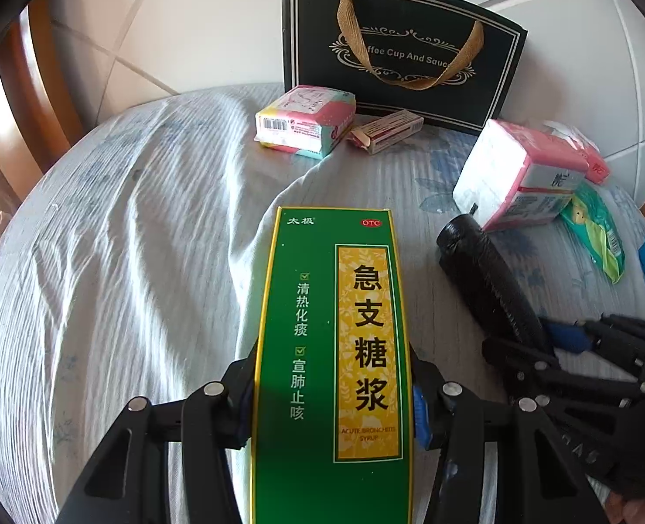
Query: Roughly how far is the black gift bag @ (401, 56) from the green syrup box @ (332, 366) in the actual scene (centimetres)? Roughly is fine. Number only.
Result: 30
Query: Estimate the extra distance from the camera to pixel (149, 309) compared with the green syrup box @ (332, 366). Answer in centimetres. Roughly is fine. Number only.
Result: 7
Query: Guess how far pixel (415, 394) is from the lens. Answer in centimetres. Roughly is fine. Number only.
Result: 8
Query: Report the depth value at the black gift bag @ (401, 56). Answer in centimetres. Roughly is fine. Number only.
Result: 22
Query: At what distance from the camera does pixel (170, 451) appear (centimetres)? Roughly is fine. Number only.
Result: 10
Query: Estimate the camera's range to pixel (319, 385). Answer in centimetres. Roughly is fine. Number only.
Result: 8
